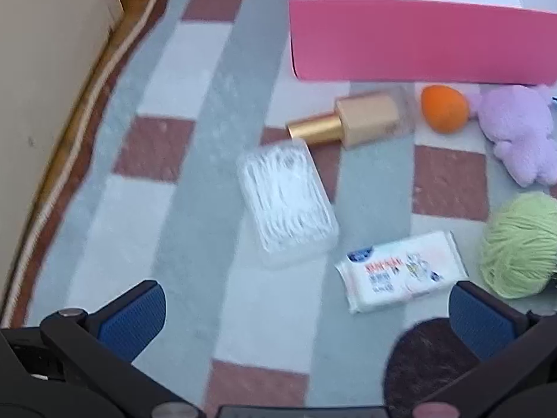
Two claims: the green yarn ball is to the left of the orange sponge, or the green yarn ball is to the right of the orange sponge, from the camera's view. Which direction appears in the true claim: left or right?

right

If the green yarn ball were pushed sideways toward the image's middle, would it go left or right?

left

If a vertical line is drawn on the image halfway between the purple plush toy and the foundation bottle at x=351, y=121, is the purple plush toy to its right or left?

right

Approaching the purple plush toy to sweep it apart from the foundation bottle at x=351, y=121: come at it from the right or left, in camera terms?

left

